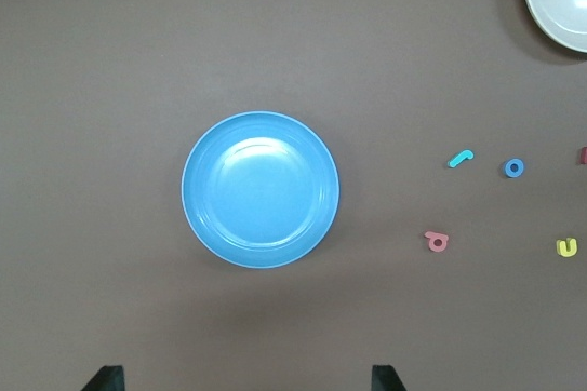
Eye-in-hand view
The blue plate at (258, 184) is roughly 19.7 centimeters across.
